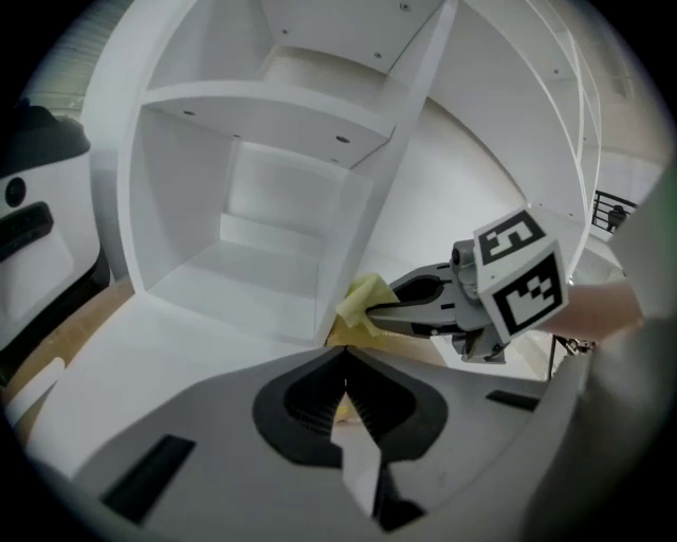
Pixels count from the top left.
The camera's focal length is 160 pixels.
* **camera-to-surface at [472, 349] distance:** 115 millimetres
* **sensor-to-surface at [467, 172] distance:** 340 millimetres
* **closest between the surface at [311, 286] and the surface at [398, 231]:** The surface at [311, 286]
